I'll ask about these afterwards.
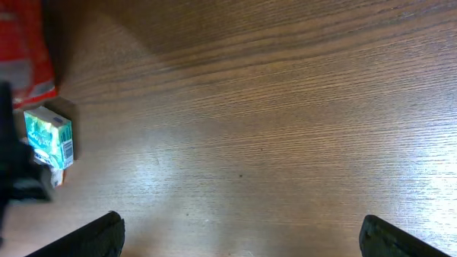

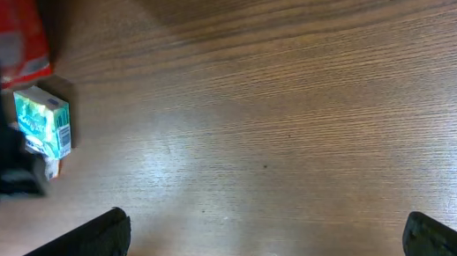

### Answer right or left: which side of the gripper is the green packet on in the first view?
left

